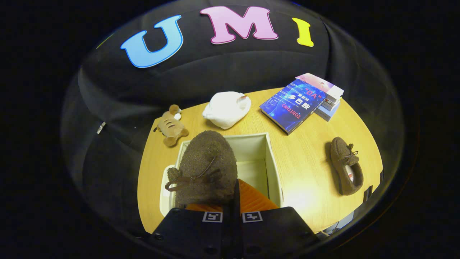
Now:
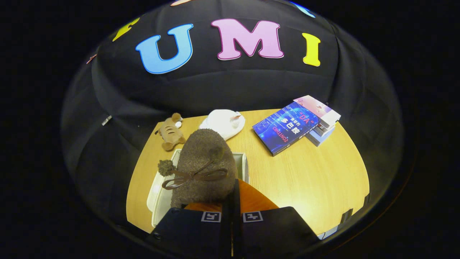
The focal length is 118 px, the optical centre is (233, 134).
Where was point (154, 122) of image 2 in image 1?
[151, 119]
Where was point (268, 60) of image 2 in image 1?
[264, 42]
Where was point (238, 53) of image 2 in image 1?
[232, 36]
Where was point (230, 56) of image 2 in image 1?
[224, 39]
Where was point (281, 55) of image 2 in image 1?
[276, 37]
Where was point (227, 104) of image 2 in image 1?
[228, 87]
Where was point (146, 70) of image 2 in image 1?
[134, 66]
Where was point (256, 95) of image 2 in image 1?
[256, 76]
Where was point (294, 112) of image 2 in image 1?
[299, 88]
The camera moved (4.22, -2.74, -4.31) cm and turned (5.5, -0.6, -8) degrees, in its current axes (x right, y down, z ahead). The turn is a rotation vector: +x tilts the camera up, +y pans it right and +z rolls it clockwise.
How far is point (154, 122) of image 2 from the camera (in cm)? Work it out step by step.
Same point in image 1: (151, 119)
Lens distortion: too large to triangulate
Depth ≈ 74.2 cm
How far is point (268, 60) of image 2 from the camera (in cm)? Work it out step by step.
Same point in image 1: (264, 42)
Lens distortion: too large to triangulate
Depth ≈ 48.9 cm
